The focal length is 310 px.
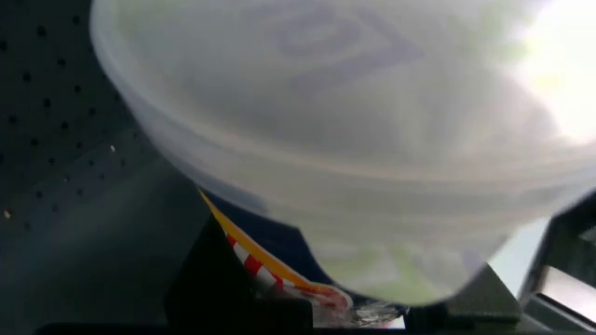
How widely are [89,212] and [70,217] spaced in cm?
1.6

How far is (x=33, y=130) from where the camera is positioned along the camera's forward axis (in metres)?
0.24

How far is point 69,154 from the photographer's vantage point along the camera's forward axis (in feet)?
0.91

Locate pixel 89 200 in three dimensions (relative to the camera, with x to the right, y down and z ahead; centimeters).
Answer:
(-21.2, 3.0, 30.8)

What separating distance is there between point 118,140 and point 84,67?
8.2 centimetres

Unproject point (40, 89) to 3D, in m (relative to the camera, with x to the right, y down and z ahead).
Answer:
(-0.200, -0.064, 0.234)

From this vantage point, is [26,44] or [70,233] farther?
[70,233]

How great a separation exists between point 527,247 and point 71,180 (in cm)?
61.6

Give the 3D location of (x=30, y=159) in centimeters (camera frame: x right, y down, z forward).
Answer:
(-22.5, -1.0, 25.3)

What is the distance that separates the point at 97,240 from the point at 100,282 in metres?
0.04

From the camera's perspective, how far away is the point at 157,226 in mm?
314

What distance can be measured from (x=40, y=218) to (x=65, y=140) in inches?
3.09

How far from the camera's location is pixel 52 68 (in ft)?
0.76

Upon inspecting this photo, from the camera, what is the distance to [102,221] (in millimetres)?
304

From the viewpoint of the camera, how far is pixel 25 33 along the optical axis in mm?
210

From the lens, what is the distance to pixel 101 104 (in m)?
0.28

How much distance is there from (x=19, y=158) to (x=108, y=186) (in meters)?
0.08

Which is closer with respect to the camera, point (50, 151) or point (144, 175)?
point (50, 151)

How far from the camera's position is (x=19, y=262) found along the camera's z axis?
26.6cm

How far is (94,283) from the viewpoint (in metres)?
0.27
